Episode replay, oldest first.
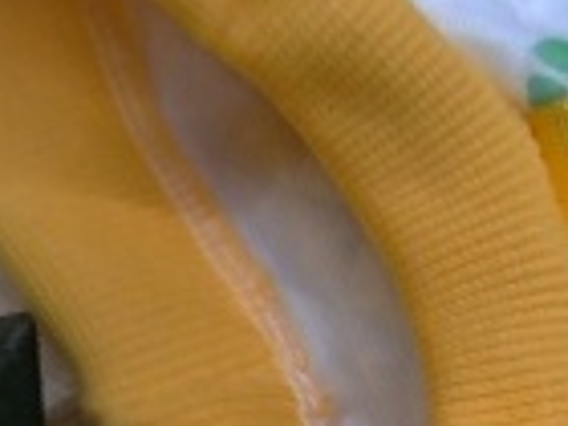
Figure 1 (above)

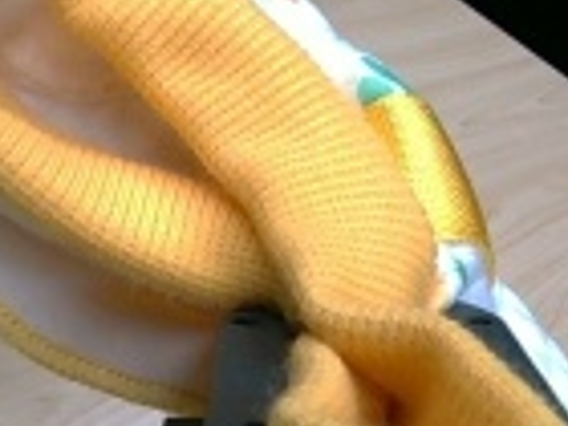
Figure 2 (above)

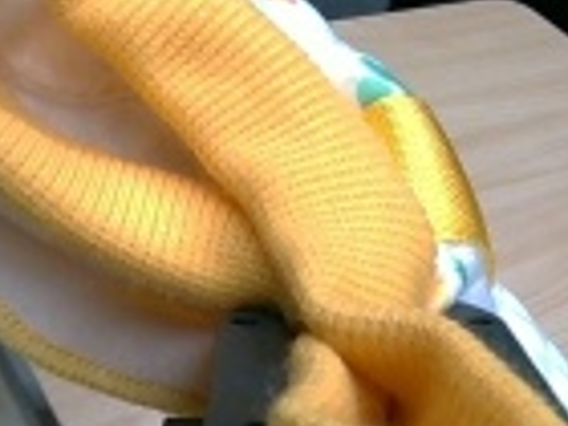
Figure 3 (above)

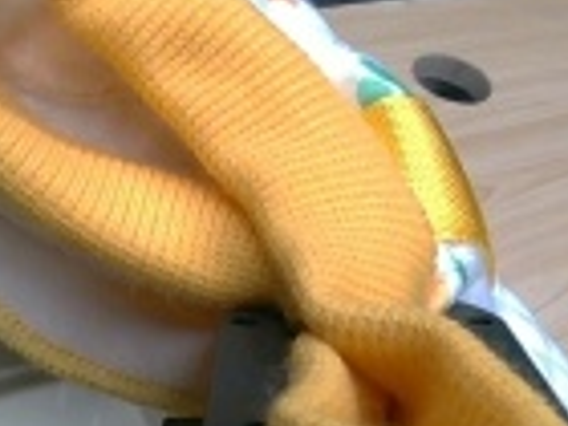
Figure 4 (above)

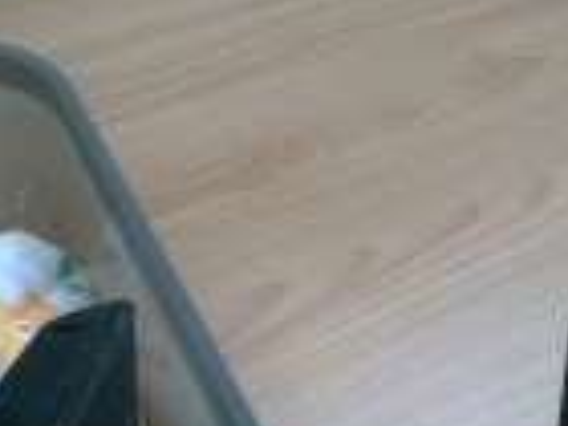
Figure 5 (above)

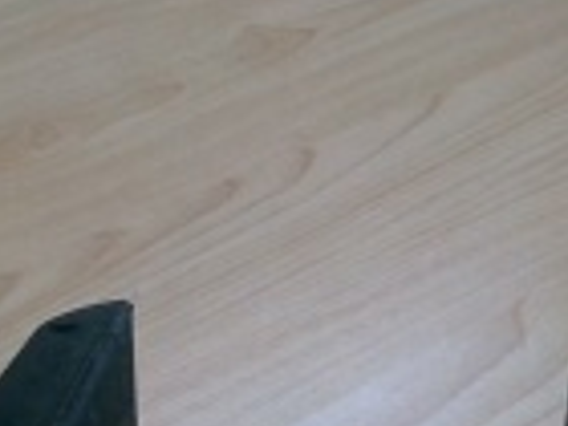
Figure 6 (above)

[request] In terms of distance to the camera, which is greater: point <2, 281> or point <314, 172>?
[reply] point <314, 172>
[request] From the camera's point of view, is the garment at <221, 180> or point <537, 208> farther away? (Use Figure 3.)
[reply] point <537, 208>
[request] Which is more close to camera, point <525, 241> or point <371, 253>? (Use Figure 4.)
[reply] point <371, 253>
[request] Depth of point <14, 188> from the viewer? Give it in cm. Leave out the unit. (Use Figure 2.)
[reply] 10
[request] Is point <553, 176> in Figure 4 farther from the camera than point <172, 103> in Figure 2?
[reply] yes
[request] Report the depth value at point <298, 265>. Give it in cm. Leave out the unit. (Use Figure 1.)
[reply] 8
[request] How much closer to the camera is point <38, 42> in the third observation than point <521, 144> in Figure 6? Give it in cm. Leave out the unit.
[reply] 23
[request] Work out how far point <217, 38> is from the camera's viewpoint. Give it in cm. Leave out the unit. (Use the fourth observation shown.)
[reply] 11
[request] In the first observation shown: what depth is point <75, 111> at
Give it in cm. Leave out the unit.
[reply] 9
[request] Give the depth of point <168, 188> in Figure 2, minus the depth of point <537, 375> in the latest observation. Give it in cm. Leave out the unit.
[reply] -16
